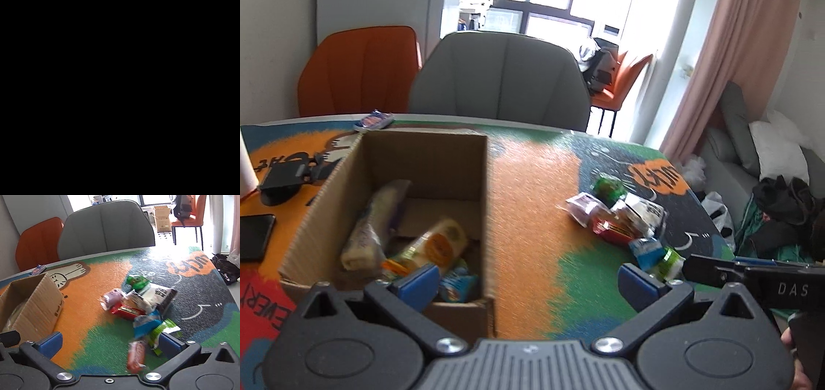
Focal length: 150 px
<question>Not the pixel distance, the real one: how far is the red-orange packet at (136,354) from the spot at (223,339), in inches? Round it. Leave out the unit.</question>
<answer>6</answer>
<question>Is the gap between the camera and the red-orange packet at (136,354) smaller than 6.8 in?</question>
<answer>No.</answer>
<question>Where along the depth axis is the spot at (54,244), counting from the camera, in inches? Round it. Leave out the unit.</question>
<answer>34</answer>
